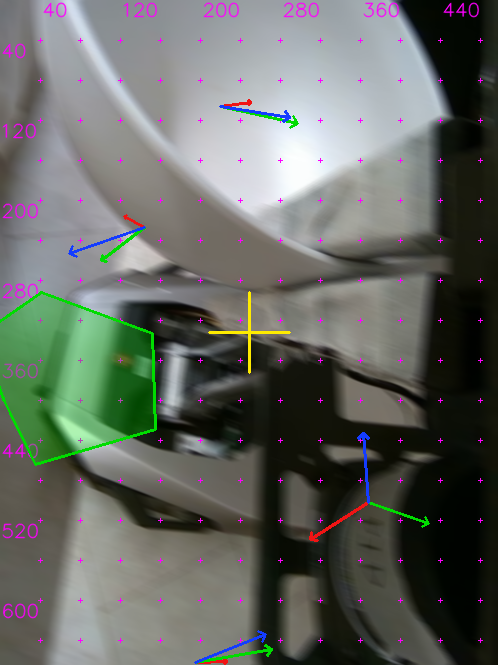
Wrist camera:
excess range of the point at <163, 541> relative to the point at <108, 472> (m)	0.208
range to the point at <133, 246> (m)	1.277
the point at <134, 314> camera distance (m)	0.932
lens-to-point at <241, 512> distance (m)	0.868
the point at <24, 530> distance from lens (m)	0.919
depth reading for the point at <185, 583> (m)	1.012
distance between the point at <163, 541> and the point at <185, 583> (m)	0.102
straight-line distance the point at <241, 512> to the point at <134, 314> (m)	0.447
